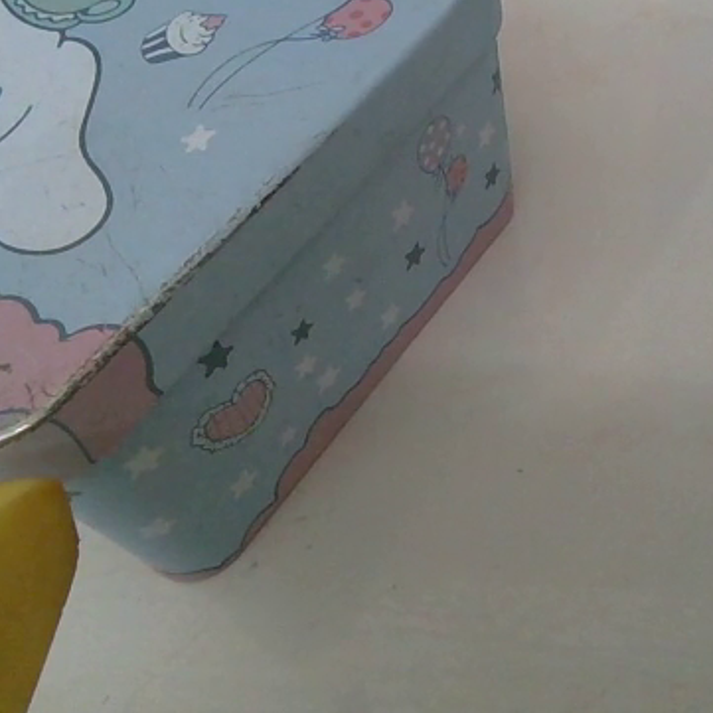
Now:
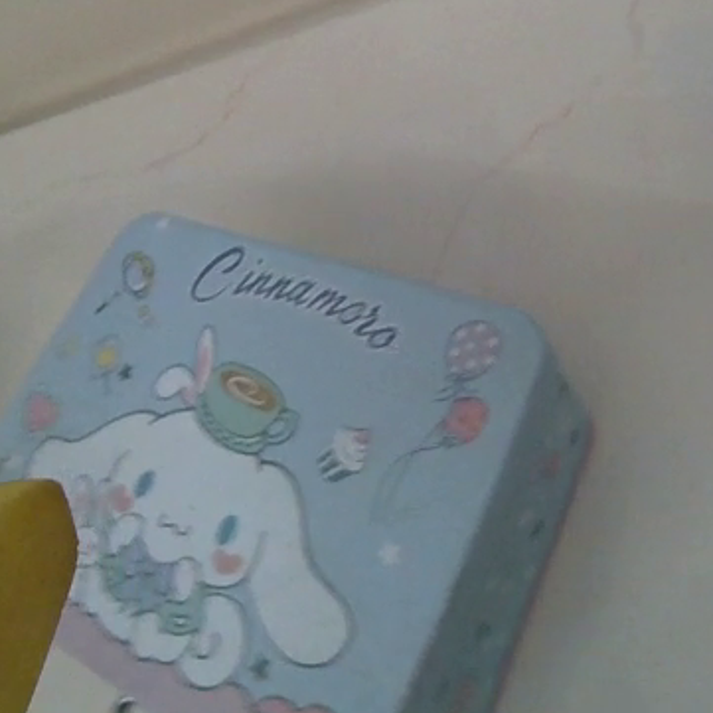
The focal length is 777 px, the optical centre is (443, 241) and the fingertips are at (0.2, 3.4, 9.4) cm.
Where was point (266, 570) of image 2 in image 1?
[15, 146]
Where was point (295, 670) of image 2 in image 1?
[1, 255]
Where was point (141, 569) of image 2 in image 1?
out of view
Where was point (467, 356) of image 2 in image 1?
out of view
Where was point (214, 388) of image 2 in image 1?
out of view
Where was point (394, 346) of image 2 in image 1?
out of view
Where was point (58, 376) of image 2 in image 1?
out of view
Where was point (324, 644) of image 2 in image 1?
[57, 230]
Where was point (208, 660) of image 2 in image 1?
out of view
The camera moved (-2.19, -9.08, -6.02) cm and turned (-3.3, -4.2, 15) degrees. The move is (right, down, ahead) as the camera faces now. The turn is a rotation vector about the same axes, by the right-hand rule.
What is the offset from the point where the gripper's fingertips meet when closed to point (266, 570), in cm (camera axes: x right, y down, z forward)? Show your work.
Same point in image 1: (15, 146)
Lens distortion: small
Without the rotation = (15, 146) rotated by (3.3, 4.2, -15) degrees = (69, 209)
Shift in y = 209 − 570 = -361 px
Pixels from centre = 209 − 241 = -32 px
Depth = (focal length × move down − pixels from centre × move ahead) / shift = (777 × (-9.08) − (-32) × (-6.02)) / (-361) = (-7055.16 − 192.64) / (-361) = -7247.8 / (-361) = 20.1 cm
Right of the camera = (x − centre x) × depth / focal length = (266 − 443) × 20.1 / 777 = -4.6 cm
Down from the camera = (y − centre y) × depth / focal length = (570 − 241) × 20.1 / 777 = 8.5 cm
Offset = (right, down, depth) − fingertips = (-4.6, 8.5, 20.1) − (0.2, 3.4, 9.4) = (-4.8, 5.1, 10.7) cm
Would closing now pinch that exact spot? no
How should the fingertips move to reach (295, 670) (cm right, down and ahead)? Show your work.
Same point in image 1: (1, 255)
Lens distortion: small
Without the rotation = (1, 255) rotated by (3.3, 4.2, -15) degrees = (86, 313)
Shift in y = 313 − 670 = -357 px
Pixels from centre = 313 − 241 = 72 px
Depth = (focal length × move down − pixels from centre × move ahead) / shift = (777 × (-9.08) − 72 × (-6.02)) / (-357) = (-7055.16 − (-433.44)) / (-357) = -6621.72 / (-357) = 18.5 cm
Right of the camera = (x − centre x) × depth / focal length = (295 − 443) × 18.5 / 777 = -3.5 cm
Down from the camera = (y − centre y) × depth / focal length = (670 − 241) × 18.5 / 777 = 10.2 cm
Offset = (right, down, depth) − fingertips = (-3.5, 10.2, 18.5) − (0.2, 3.4, 9.4) = (-3.7, 6.8, 9.1) cm
Would closing now pinch that exact spot? no
